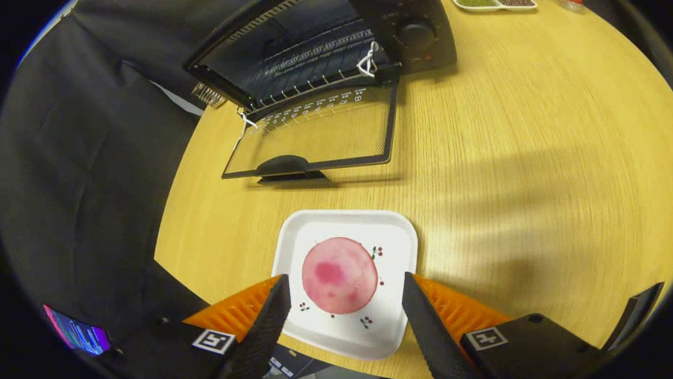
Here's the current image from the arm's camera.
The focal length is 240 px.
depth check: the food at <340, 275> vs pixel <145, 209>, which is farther Pixel <145, 209>
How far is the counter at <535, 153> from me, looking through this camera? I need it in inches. 6.1 in
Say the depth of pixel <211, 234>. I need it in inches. 15.1 in
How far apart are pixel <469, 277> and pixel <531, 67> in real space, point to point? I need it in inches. 10.2 in
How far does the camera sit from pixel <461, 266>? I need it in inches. 6.7 in
